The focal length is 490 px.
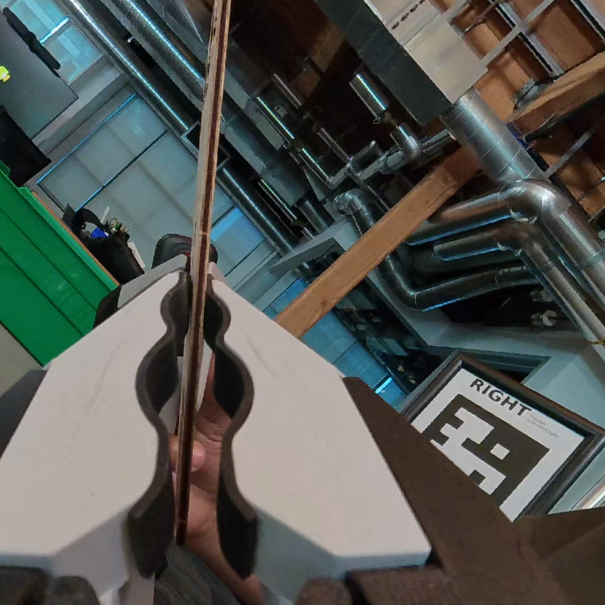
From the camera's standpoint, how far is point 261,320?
11.2 cm

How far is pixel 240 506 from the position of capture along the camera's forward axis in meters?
0.069

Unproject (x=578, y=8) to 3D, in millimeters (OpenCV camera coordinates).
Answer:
(1313, -1447, 2865)

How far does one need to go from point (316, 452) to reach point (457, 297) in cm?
410.2

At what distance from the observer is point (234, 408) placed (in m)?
0.102

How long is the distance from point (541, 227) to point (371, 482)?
2.834 meters

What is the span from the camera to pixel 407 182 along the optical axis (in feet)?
14.235

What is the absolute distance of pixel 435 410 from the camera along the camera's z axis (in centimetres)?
89.8

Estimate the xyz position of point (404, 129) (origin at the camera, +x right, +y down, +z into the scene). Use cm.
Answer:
(54.9, -100.7, 314.2)

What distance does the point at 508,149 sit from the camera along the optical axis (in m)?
2.852

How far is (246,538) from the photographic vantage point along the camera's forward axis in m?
0.071

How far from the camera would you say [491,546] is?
0.070 metres

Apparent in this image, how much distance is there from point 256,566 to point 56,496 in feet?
0.106

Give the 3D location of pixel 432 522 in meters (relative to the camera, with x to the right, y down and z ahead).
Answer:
(0.017, 0.031, 0.072)

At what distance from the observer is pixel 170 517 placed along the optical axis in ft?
0.252
